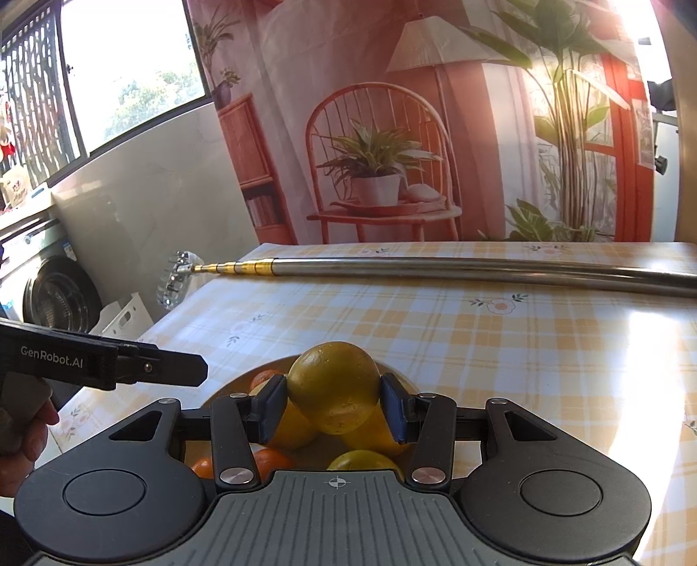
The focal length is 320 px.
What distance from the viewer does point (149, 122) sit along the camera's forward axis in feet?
3.773

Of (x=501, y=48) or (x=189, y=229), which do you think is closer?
(x=501, y=48)

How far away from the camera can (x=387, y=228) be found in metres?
0.877

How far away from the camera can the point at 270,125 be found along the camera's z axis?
33.95 inches

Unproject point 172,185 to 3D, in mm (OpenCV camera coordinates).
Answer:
(-693, -509, 1210)

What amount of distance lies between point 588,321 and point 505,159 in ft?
1.667

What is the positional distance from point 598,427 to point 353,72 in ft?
2.745

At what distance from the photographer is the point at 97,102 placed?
1.059m

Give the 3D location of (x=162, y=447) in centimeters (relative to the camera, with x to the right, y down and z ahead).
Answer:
(-3.9, 3.3, 6.2)

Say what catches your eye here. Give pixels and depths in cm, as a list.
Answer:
- round yellow-green citrus fruit [333,388]: 12.6 cm

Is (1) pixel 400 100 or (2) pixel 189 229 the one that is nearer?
(1) pixel 400 100

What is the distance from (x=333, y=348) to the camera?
138 mm

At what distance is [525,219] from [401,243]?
0.365m

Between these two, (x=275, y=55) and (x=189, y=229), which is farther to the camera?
(x=189, y=229)

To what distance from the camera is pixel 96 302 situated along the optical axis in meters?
1.225

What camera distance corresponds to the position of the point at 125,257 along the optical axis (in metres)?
1.282

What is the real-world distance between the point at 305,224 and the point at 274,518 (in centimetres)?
101.4

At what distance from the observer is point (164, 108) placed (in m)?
1.191
